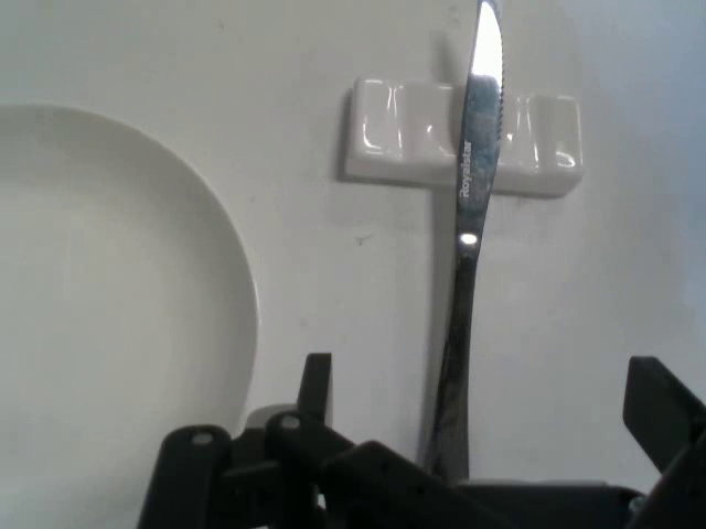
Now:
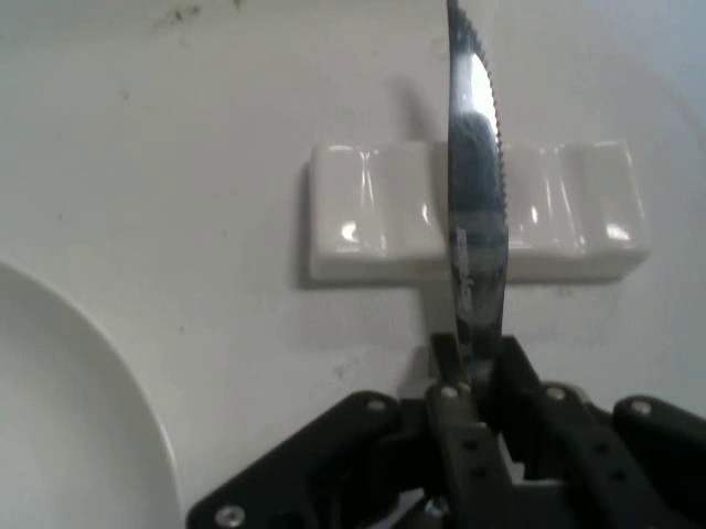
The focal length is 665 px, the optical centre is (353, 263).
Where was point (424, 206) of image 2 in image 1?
[431, 129]
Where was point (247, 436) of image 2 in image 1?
[293, 277]
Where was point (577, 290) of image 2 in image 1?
[531, 202]
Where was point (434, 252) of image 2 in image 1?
[435, 163]
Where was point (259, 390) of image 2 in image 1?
[303, 247]
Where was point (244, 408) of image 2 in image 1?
[292, 258]
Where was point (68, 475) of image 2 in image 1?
[174, 286]
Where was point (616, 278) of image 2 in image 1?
[559, 196]
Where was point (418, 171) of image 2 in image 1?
[430, 104]
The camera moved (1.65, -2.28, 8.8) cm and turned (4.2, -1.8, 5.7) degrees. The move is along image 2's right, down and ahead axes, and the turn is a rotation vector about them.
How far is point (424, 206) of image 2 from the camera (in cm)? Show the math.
In image 1: (431, 129)
Lens distortion: small
Without the rotation = (431, 129) rotated by (-4.2, 1.8, -5.7) degrees = (440, 171)
Parallax in y = 171 − 206 = -35 px
Pixels from centre = 171 − 263 = -92 px
Depth = (focal length × move down − pixels from centre × move ahead) ÷ parallax = (665 × (-2.28) − (-92) × 8.8) ÷ (-35) = (-1516.2 − (-809.6)) ÷ (-35) = -706.6 ÷ (-35) = 20.2 cm
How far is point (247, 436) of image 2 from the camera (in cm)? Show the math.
In image 1: (293, 277)
Lens distortion: small
Without the rotation = (293, 277) rotated by (-4.2, 1.8, -5.7) degrees = (318, 331)
Parallax in y = 331 − 436 = -105 px
Pixels from centre = 331 − 263 = 68 px
Depth = (focal length × move down − pixels from centre × move ahead) ÷ parallax = (665 × (-2.28) − 68 × 8.8) ÷ (-105) = (-1516.2 − 598.4) ÷ (-105) = -2114.6 ÷ (-105) = 20.1 cm
